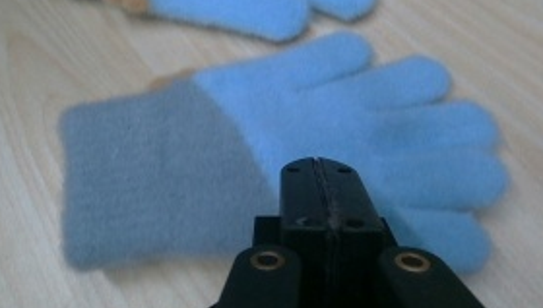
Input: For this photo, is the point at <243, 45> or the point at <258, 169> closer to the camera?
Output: The point at <258, 169>
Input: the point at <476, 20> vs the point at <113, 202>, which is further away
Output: The point at <476, 20>
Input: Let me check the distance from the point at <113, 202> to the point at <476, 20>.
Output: About 14.1 centimeters
